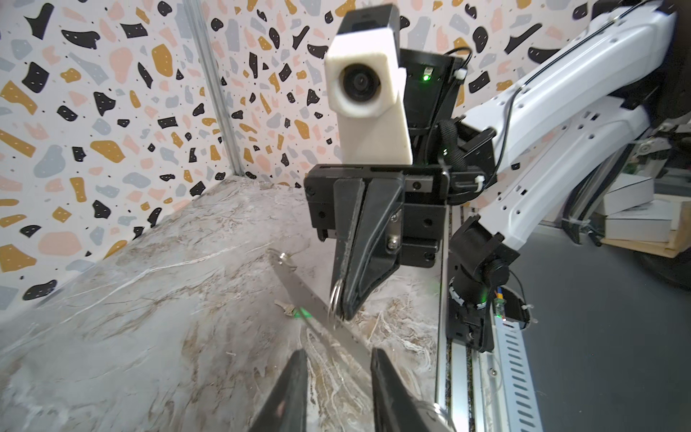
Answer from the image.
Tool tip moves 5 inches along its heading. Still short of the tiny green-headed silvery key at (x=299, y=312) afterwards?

yes

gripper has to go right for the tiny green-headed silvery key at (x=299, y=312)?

no

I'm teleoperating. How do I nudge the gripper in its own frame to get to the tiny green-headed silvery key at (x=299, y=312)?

left by 3.0 inches, down by 9.6 inches and forward by 10.4 inches

